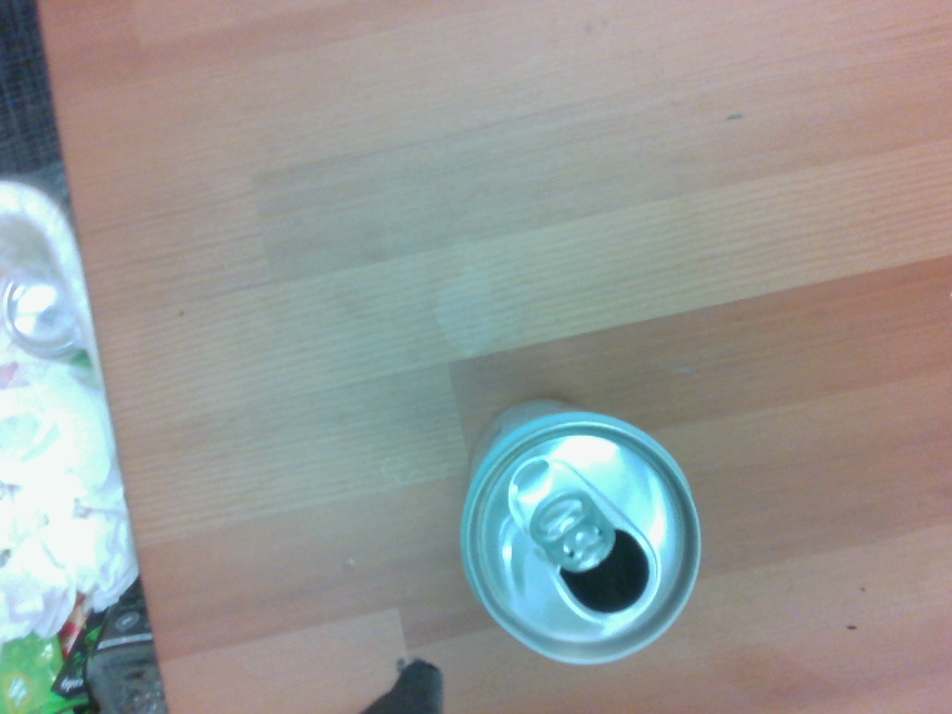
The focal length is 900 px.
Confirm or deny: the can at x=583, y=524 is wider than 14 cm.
no

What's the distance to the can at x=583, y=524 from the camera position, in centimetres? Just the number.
20.5

